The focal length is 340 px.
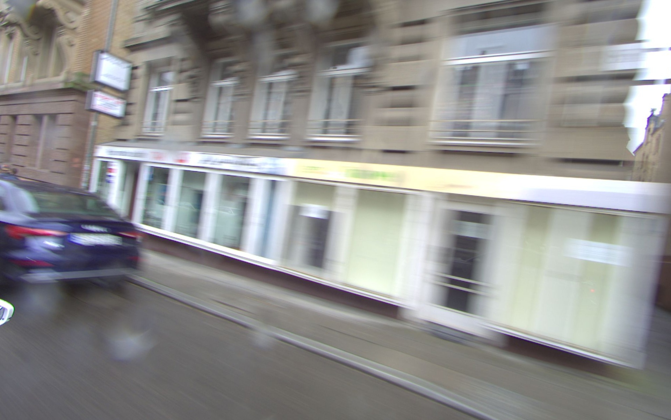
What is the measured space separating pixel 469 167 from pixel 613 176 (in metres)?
1.67

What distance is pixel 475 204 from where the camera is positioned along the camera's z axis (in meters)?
5.19

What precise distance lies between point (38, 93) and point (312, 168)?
1321 centimetres

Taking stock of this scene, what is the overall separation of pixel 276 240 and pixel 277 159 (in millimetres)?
1427

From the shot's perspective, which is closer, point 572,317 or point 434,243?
point 572,317

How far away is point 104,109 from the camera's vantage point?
9443 mm

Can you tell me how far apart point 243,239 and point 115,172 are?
15.3 ft

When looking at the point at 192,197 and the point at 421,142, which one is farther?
the point at 192,197

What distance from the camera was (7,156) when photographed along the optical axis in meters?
14.9

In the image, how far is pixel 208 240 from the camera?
7.28 metres

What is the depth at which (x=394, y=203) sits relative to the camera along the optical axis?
5.55 metres

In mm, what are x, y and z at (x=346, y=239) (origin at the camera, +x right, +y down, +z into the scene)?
(163, 314, 5693)

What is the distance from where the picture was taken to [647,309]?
11151 millimetres

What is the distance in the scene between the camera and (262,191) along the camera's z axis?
657cm

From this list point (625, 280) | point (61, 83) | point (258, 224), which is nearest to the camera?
point (625, 280)

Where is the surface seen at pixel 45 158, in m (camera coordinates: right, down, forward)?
(-10.97, -2.19, 12.97)

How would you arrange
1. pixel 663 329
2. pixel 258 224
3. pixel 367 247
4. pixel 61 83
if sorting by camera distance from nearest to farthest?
pixel 367 247, pixel 258 224, pixel 663 329, pixel 61 83

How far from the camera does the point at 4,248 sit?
392 centimetres

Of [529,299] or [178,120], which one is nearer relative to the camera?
[529,299]

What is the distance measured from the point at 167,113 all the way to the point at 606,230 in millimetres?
11473

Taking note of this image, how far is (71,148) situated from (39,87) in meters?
3.62

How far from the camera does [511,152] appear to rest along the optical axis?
4.76 m

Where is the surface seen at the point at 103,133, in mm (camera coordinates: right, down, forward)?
(-8488, -2999, 12513)
